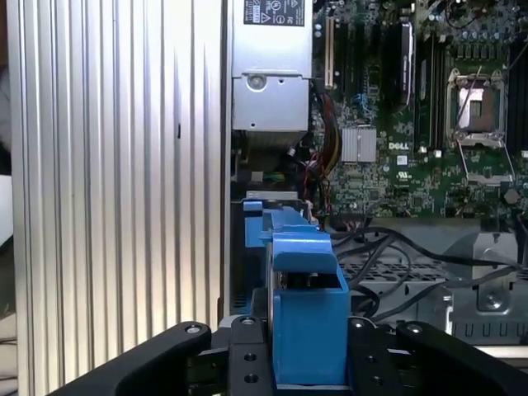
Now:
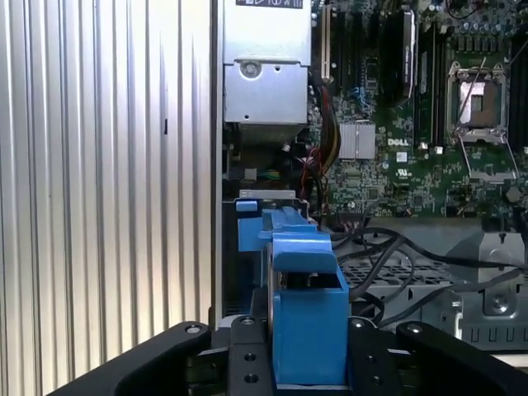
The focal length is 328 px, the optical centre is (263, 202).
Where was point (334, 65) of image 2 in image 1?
[337, 73]
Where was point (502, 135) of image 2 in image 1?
[500, 139]
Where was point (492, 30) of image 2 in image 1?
[491, 38]
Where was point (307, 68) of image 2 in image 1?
[308, 80]
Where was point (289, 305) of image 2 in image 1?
moved
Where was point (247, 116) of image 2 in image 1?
[253, 124]
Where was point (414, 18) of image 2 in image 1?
[412, 30]
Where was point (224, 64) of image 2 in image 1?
[233, 77]
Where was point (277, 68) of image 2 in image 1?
[281, 81]
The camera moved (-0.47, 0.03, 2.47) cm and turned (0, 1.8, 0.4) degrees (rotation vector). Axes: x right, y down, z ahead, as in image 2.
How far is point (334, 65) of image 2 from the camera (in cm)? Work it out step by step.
Match in image 1: (337, 73)
Lens distortion: small
Without the rotation = (337, 73) rotated by (0, -1.8, -0.4) degrees = (325, 73)
Disparity in x = 325 − 334 = -9 px, too small to triangulate
Estimated depth ≈ 38.3 cm
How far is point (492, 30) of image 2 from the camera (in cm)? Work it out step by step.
Match in image 1: (491, 38)
Lens distortion: small
Without the rotation = (491, 38) rotated by (0, -1.8, -0.4) degrees = (475, 40)
Disparity in x = 475 − 492 = -17 px
Pixels from centre = 475 − 263 = 212 px
Depth = (focal length × move right − pixels from centre × move ahead) ÷ disparity = (328 × (-0.47) − 212 × 2.47) ÷ (-17) = (-154.16 − 523.64) ÷ (-17) = -677.8 ÷ (-17) = 39.9 cm
